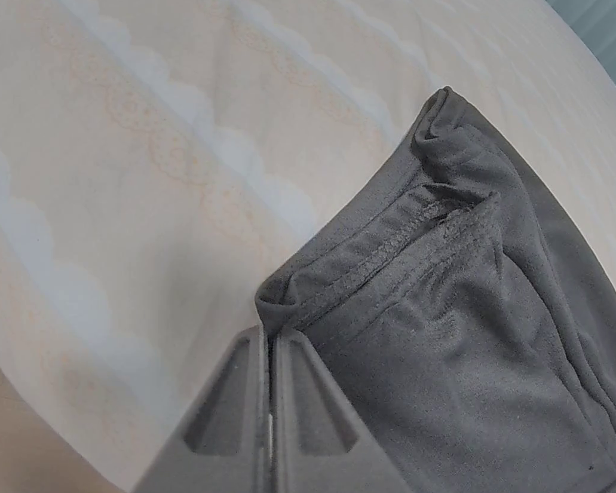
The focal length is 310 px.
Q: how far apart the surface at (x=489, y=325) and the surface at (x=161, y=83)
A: around 18.1cm
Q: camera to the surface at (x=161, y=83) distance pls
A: around 10.8cm
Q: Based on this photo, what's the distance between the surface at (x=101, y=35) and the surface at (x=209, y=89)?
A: around 6.0cm
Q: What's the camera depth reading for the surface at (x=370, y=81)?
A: around 15.9cm
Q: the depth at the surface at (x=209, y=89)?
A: around 11.6cm
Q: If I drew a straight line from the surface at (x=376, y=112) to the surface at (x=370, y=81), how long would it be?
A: around 2.3cm
